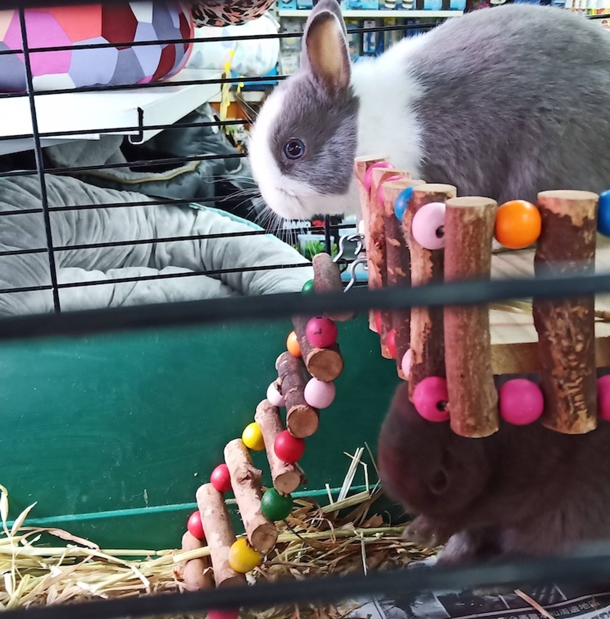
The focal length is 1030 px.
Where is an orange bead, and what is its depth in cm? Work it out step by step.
Position in the image: (518, 224)
Edge pixels: (510, 249), (524, 200)
Span in the image = √((524 - 510)² + (249 - 200)²) = 51 px
Actual span ≈ 1.9 cm
Distance = focal length · actual span / span in the image = 1030 · 1.9 / 51 = 38.4 cm
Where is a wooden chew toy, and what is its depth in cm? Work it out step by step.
Position in the image: (566, 313)
Edge pixels: (565, 190), (568, 432)
Span in the image = √((568 - 565)² + (432 - 190)²) = 242 px
Actual span ≈ 9.1 cm
Distance = focal length · actual span / span in the image = 1030 · 9.1 / 242 = 38.7 cm
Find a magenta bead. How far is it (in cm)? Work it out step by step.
Position in the image: (520, 401)
Edge pixels: (513, 379), (527, 423)
Span in the image = √((527 - 513)² + (423 - 379)²) = 46 px
Actual span ≈ 1.8 cm
Distance = focal length · actual span / span in the image = 1030 · 1.8 / 46 = 40.3 cm
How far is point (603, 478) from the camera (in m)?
0.486
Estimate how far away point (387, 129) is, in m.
0.540
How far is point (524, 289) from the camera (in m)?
0.268
